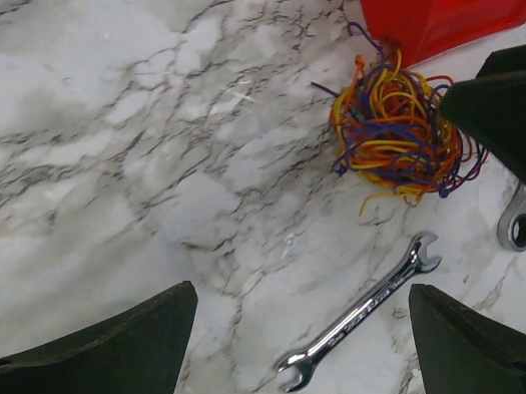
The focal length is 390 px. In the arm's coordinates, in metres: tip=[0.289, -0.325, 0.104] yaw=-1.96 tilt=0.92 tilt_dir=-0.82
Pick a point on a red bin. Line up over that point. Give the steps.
Red bin: pixel (426, 27)
Spot straight below the gripper: (237, 269)
Offset right in the image ~ 0.090 m
Offset up in the image ~ 0.132 m
Image right, in the arm's axes = (cos(yaw), sin(yaw)) = (cos(-1.96), sin(-1.96)) = (-0.379, -0.925)
Image up, in the arm's axes = (-sin(yaw), cos(yaw)) = (0.925, -0.379)
Move = offset right * image right + offset up * image up = 0.090 * (-0.379, -0.925) + 0.132 * (0.925, -0.379) = (0.088, -0.133) m
Goal = tip + move = (0.289, -0.325) + (0.088, -0.133) = (0.377, -0.458) m
Length of the move = sqrt(0.088**2 + (-0.133)**2) = 0.159 m
Lined up before the move (within 0.02 m)? 0.159 >= 0.02, so no
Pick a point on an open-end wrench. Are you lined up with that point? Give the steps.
Open-end wrench: pixel (304, 360)
Spot straight below the gripper: (237, 269)
Offset right in the image ~ 0.041 m
Offset up in the image ~ -0.060 m
Image right, in the arm's axes = (cos(yaw), sin(yaw)) = (cos(-1.96), sin(-1.96)) = (-0.379, -0.925)
Image up, in the arm's axes = (-sin(yaw), cos(yaw)) = (0.925, -0.379)
Move = offset right * image right + offset up * image up = 0.041 * (-0.379, -0.925) + (-0.060) * (0.925, -0.379) = (-0.071, -0.015) m
Goal = tip + move = (0.289, -0.325) + (-0.071, -0.015) = (0.218, -0.340) m
Length of the move = sqrt((-0.071)**2 + (-0.015)**2) = 0.073 m
Lined up (within 0.02 m)? 0.073 >= 0.02, so no
